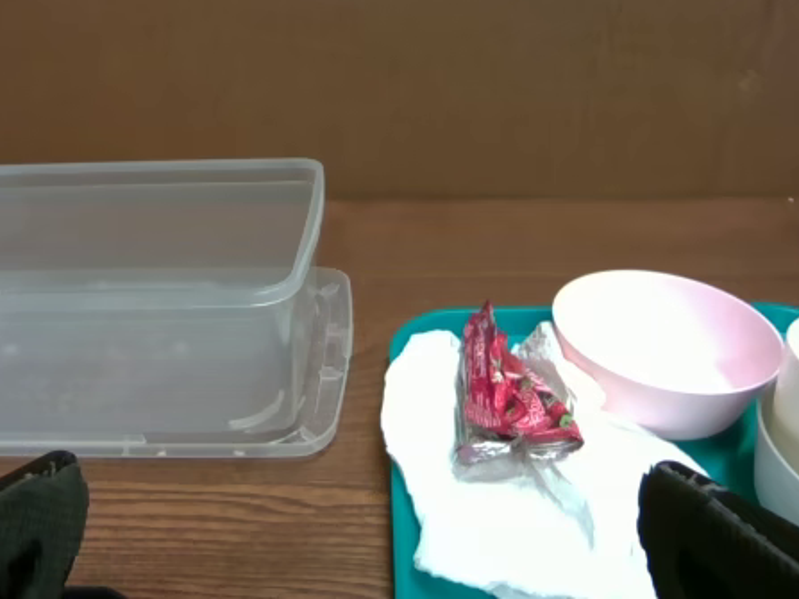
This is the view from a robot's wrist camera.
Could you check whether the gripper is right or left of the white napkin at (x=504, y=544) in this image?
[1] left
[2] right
1
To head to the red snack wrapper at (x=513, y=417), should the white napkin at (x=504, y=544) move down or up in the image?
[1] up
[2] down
1
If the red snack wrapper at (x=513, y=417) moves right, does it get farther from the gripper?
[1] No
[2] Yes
2
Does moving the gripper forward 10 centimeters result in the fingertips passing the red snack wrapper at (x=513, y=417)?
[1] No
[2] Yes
1
